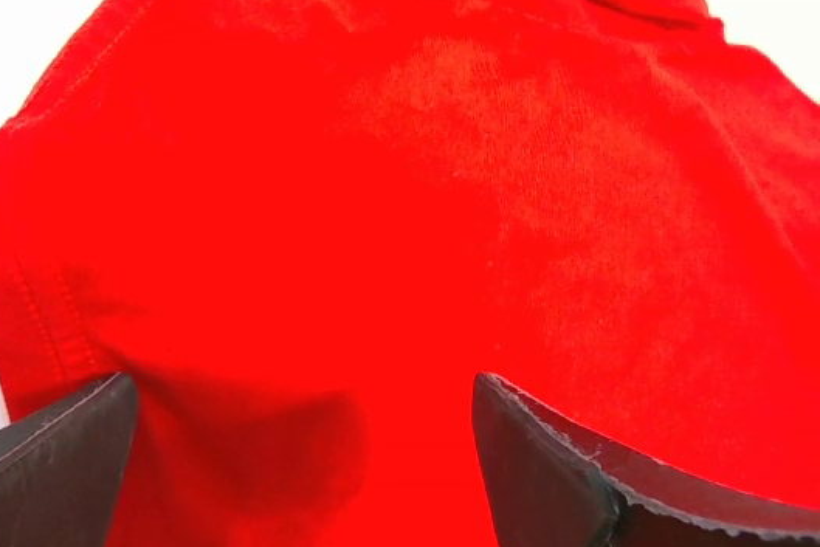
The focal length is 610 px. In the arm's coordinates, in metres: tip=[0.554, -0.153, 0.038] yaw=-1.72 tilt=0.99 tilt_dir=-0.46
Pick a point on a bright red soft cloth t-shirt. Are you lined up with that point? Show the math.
Bright red soft cloth t-shirt: at (357, 160)
Where the gripper would land if lowered straight down: (295, 384)
Offset right in the picture ≈ 0.020 m
Offset up in the picture ≈ 0.062 m
Picture right, in the arm's axes = (cos(yaw), sin(yaw)) = (cos(-1.72), sin(-1.72)) = (-0.149, -0.989)
Picture up, in the arm's axes = (-sin(yaw), cos(yaw)) = (0.989, -0.149)
Move = offset right * picture right + offset up * picture up = 0.020 * (-0.149, -0.989) + 0.062 * (0.989, -0.149) = (0.058, -0.029) m
Goal = tip + move = (0.554, -0.153) + (0.058, -0.029) = (0.612, -0.182) m
Length of the move = sqrt(0.058^2 + (-0.029)^2) = 0.065 m
Lined up (within 0.02 m)? 0.065 >= 0.02, so no
